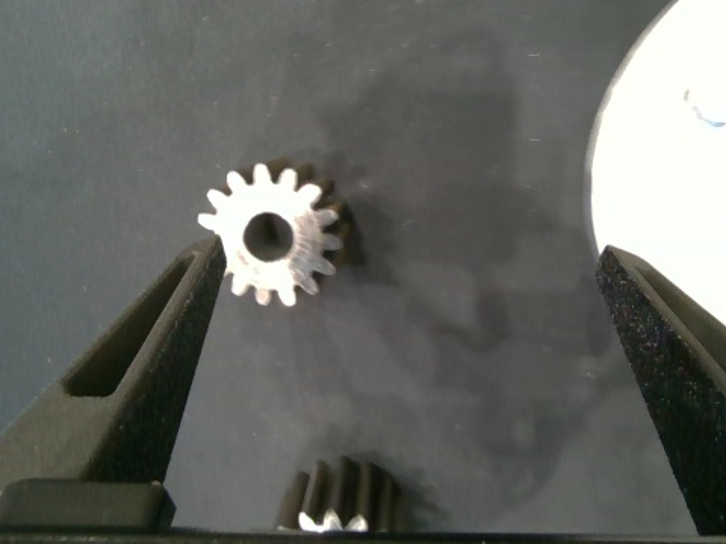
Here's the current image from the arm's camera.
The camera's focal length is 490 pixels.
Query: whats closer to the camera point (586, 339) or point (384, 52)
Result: point (384, 52)
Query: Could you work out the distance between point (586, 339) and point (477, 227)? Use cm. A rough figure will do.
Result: 6
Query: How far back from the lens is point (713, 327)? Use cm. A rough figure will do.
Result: 9
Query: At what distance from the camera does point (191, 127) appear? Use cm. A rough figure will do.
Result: 16
